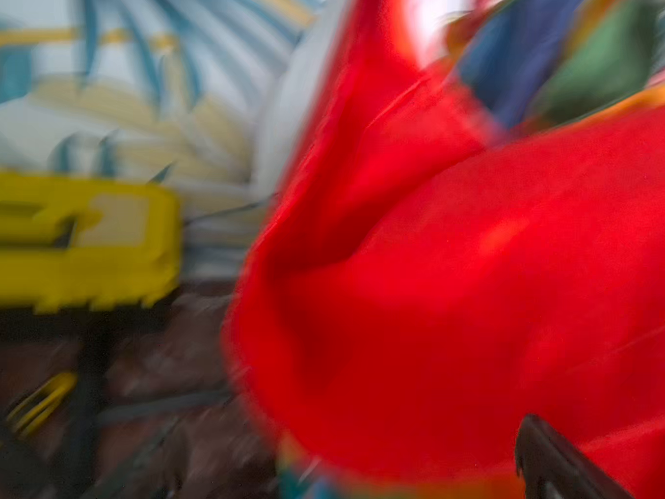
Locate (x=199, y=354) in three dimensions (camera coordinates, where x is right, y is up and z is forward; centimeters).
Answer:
(-21.0, -15.7, 54.6)

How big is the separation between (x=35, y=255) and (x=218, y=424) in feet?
1.00

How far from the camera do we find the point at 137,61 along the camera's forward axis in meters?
0.42

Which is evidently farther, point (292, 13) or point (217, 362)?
point (217, 362)

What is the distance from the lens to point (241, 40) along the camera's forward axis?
1.405 ft

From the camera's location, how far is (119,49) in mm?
406

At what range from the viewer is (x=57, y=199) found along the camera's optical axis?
0.43 meters

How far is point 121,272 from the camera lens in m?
0.43

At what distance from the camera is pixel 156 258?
0.44 m

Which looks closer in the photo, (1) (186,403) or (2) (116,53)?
(2) (116,53)

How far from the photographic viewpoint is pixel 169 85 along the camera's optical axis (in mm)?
447

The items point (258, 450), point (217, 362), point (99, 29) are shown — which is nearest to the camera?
point (99, 29)

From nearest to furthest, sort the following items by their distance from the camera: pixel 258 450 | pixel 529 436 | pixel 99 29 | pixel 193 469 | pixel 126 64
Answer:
pixel 529 436
pixel 99 29
pixel 126 64
pixel 193 469
pixel 258 450

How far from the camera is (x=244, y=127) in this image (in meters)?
0.52

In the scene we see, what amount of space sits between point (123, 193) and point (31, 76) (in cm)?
15.0

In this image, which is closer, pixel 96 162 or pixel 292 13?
pixel 292 13

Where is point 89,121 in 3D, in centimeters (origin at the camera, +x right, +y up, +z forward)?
(-32.2, 16.0, 45.6)

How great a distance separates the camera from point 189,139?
50.7 cm

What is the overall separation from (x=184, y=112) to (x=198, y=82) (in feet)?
0.15

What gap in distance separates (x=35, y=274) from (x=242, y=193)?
0.30m

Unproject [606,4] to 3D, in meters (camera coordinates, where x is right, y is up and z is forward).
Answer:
(0.165, 0.138, 0.185)

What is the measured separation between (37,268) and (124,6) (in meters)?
0.29

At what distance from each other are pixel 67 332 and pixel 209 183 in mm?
284
